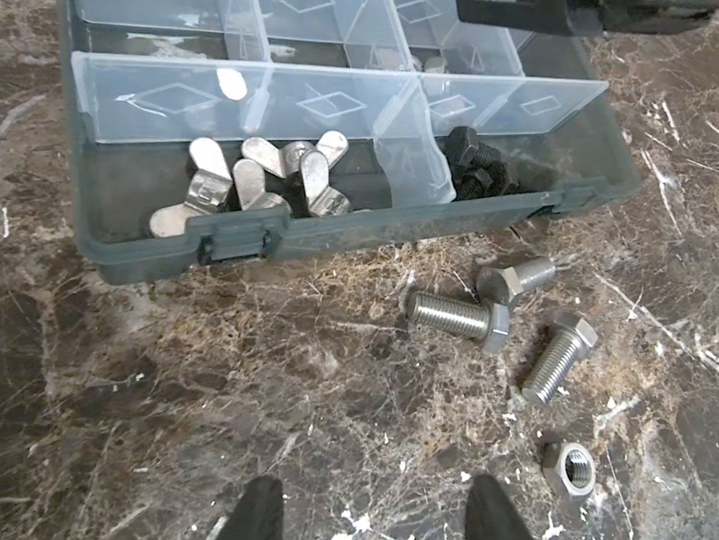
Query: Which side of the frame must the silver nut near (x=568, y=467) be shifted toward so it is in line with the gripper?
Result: Left.
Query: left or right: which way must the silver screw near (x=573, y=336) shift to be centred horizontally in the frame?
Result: Left.
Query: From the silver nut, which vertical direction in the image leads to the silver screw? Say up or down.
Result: Up.
